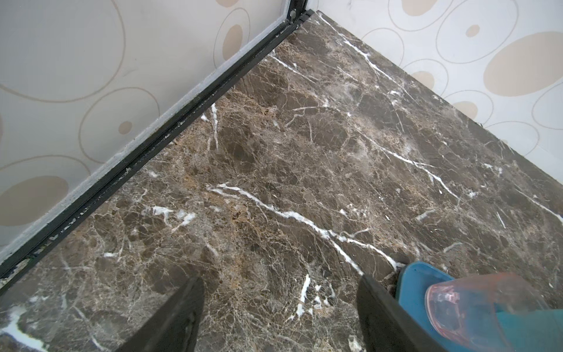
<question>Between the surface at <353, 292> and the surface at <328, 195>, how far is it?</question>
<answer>Looks like 11.1 cm.</answer>
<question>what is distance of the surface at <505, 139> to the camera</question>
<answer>The depth is 43.8 cm.</answer>
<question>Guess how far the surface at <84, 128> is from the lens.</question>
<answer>It's 21.0 cm away.</answer>
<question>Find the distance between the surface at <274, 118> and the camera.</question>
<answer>Estimated at 29.5 cm.</answer>
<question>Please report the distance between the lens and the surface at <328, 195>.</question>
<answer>Close to 26.9 cm.</answer>
